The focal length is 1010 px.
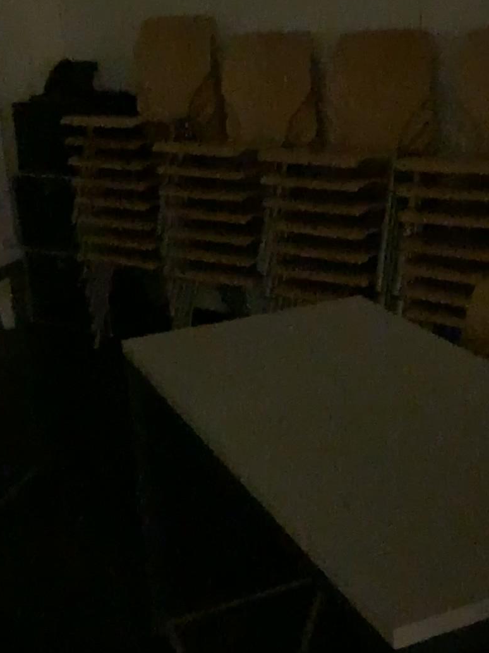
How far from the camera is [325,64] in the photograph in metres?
3.77

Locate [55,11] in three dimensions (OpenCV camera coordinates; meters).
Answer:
(-0.88, -1.46, 4.69)

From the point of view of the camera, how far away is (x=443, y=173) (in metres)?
3.08

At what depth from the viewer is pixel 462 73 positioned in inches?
134

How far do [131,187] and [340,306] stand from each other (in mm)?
1815

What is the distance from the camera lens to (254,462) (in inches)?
64.6

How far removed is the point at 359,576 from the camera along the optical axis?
129cm

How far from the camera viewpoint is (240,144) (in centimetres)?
381

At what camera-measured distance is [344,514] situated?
1.44 meters

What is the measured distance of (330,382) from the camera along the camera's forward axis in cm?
191

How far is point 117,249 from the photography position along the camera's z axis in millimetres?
4136

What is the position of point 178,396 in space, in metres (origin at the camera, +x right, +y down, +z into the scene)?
(-0.12, 0.13, 1.94)

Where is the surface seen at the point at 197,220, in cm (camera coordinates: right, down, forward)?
(-18, -40, 384)
